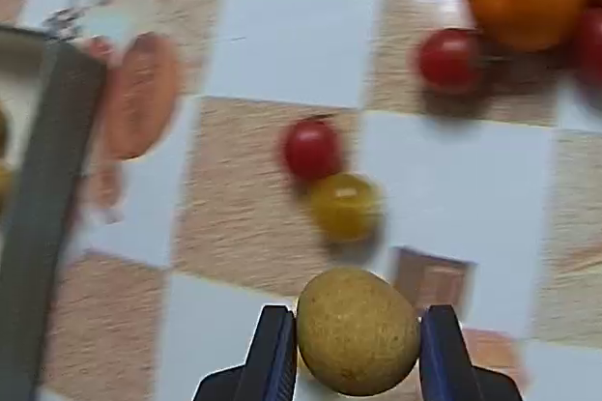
The red cherry tomato @ (312, 147) is roughly 2 centimeters across.
The red cherry tomato @ (312, 147) appears at a camera distance of 18 centimeters.
